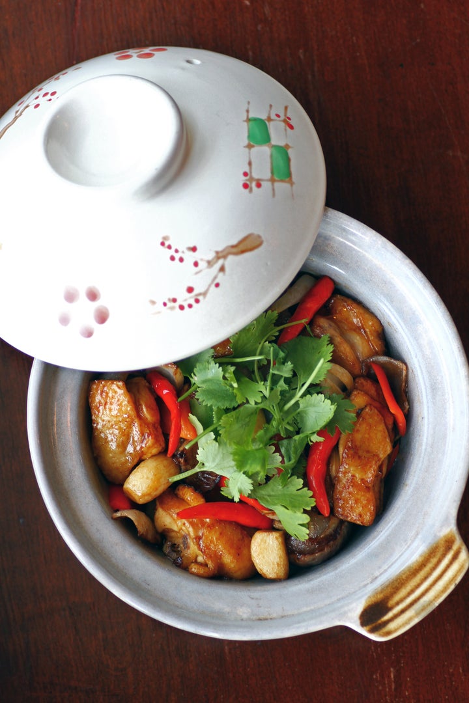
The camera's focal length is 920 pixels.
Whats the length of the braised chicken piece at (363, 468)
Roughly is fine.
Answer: 6 cm end to end.
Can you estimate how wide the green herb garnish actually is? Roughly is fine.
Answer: I'd put it at 8 cm.
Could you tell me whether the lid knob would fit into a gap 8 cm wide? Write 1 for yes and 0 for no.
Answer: 1
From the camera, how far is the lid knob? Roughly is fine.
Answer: About 36 cm from the camera.
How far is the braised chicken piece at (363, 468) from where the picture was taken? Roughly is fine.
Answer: About 45 cm.
